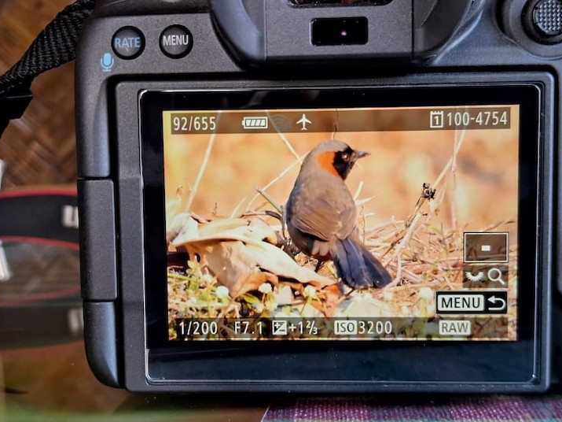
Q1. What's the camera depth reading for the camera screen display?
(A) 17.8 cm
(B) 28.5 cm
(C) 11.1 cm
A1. A

